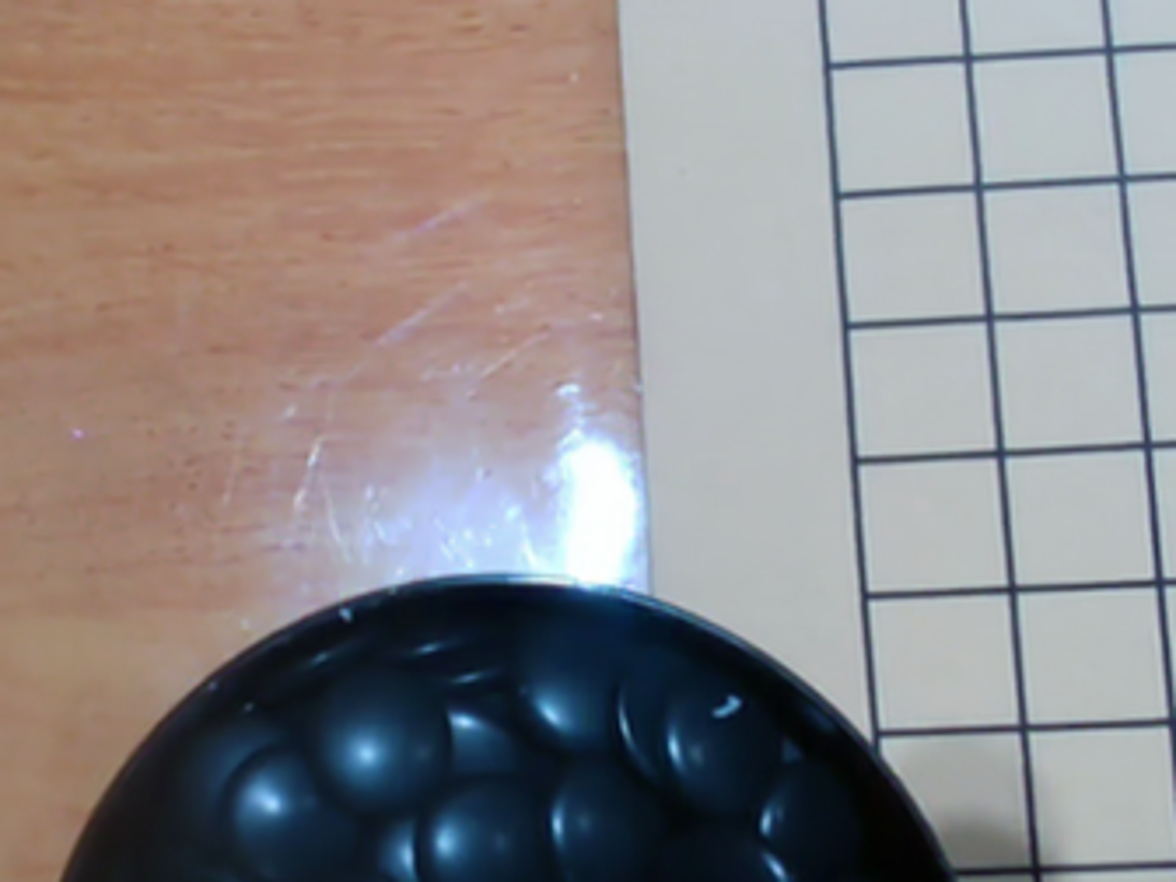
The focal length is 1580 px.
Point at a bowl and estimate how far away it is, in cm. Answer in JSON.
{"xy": [267, 831], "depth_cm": 22.8}
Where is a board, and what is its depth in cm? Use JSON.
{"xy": [1114, 414], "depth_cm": 26.3}
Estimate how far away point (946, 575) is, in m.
0.26
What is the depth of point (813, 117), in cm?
27.0
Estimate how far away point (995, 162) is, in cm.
26.8
